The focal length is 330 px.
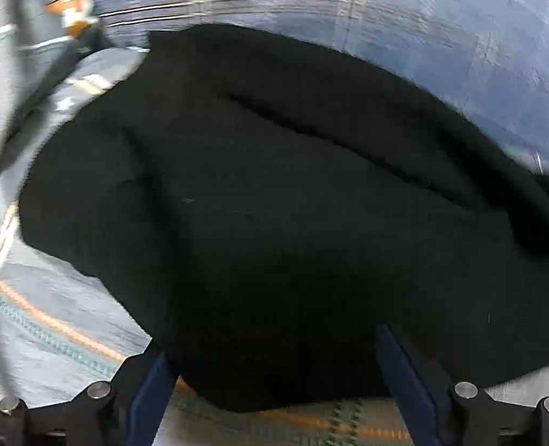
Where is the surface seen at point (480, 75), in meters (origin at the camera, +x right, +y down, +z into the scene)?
(0.249, -0.183, 0.317)

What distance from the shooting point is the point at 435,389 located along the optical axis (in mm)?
72

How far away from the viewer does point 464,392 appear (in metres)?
0.07

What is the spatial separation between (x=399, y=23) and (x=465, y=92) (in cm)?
12.1

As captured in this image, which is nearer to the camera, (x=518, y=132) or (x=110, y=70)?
(x=110, y=70)

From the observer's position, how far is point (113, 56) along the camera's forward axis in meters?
0.31

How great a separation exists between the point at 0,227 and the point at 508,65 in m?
0.54

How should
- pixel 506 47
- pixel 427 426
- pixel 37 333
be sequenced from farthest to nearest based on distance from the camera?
pixel 506 47
pixel 37 333
pixel 427 426

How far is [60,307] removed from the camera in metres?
0.18

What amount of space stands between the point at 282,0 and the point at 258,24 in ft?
0.13

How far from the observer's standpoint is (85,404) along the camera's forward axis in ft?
0.20

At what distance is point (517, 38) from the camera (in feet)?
0.90

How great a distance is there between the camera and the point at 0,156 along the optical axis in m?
0.20

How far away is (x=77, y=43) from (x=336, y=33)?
0.28 metres

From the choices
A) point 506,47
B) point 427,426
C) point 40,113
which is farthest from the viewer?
point 506,47

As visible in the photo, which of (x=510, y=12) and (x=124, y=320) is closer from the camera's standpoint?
(x=124, y=320)

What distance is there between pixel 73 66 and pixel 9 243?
0.662 ft

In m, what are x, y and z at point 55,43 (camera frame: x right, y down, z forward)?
(-0.215, -0.179, 0.237)

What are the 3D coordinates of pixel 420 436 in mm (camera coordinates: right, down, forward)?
(39, 56, 68)

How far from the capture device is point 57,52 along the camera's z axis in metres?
0.24

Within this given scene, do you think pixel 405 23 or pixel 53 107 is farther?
pixel 405 23

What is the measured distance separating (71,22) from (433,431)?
42.8 cm

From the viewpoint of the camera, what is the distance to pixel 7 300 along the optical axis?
169mm
